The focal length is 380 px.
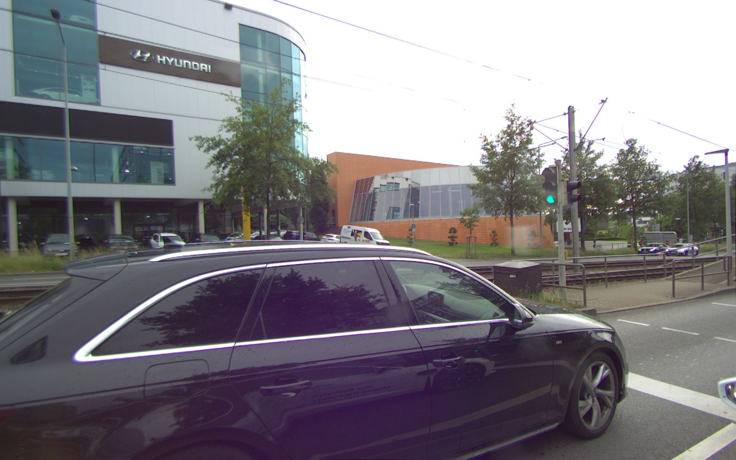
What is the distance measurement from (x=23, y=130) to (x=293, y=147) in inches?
747

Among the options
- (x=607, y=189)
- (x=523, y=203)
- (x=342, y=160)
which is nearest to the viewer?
(x=523, y=203)

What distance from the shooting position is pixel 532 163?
119 ft

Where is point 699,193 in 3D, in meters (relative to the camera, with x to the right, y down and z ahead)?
(50.85, -5.93, 58.45)

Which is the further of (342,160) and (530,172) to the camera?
(342,160)

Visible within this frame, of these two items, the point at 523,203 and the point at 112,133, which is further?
the point at 523,203

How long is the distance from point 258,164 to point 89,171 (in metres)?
15.2

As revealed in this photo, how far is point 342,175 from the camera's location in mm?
63741

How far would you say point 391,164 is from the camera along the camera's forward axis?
230 ft

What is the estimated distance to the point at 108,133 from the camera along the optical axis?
28.6 metres

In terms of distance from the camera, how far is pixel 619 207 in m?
50.6

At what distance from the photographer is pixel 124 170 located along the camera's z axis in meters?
29.3

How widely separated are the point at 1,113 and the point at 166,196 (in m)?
13.3

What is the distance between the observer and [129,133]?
29253 mm

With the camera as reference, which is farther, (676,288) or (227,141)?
(227,141)

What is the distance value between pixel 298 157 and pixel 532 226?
1657 inches

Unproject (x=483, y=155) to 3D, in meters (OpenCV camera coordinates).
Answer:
(11.23, -7.47, 37.71)

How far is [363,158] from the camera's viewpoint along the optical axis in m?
66.4

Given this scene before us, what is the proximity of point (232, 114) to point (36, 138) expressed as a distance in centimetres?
3387

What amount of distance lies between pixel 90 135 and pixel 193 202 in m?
13.0

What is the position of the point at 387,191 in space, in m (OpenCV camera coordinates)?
(2.92, -6.82, 64.63)

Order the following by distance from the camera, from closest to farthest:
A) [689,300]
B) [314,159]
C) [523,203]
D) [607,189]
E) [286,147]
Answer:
[689,300] → [286,147] → [314,159] → [523,203] → [607,189]

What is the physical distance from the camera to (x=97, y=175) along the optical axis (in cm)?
2831
